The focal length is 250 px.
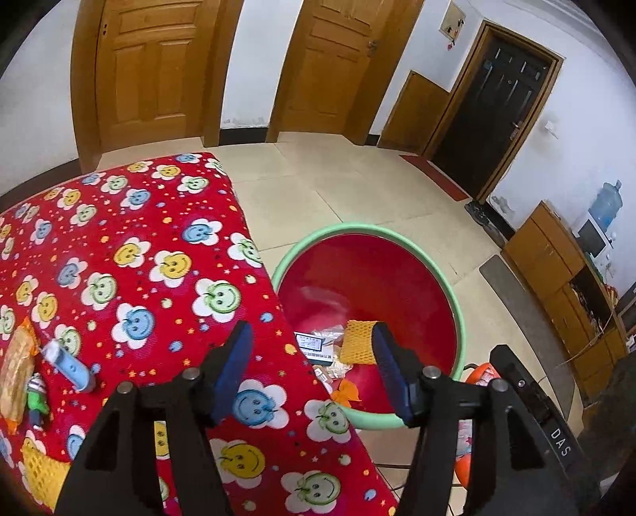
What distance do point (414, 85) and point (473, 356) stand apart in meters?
2.224

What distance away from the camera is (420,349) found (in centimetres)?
32.3

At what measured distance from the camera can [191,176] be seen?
0.871 feet

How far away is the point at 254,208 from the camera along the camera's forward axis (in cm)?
113.0

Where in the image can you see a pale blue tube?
[70, 366]

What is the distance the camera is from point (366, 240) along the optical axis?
32.4 cm

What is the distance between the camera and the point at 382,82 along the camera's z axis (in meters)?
1.586

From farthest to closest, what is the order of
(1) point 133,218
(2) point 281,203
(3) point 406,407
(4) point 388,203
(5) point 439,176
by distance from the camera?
(5) point 439,176
(4) point 388,203
(2) point 281,203
(1) point 133,218
(3) point 406,407

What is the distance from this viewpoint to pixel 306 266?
0.311 meters

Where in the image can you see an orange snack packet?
(16,369)

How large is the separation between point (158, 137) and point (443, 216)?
2.153 metres

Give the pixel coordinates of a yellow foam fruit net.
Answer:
[357,342]

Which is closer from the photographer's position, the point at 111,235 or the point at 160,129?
the point at 111,235

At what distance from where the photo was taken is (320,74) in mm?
1501

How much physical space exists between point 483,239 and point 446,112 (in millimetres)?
1498

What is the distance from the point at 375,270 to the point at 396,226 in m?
1.096

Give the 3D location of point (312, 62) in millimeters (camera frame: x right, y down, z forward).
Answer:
(-23, -1507, 1387)

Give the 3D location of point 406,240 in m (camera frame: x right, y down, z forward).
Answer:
(0.125, -0.030, 0.316)

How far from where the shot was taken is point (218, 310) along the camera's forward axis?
0.570 ft

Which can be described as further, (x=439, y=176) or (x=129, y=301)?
(x=439, y=176)
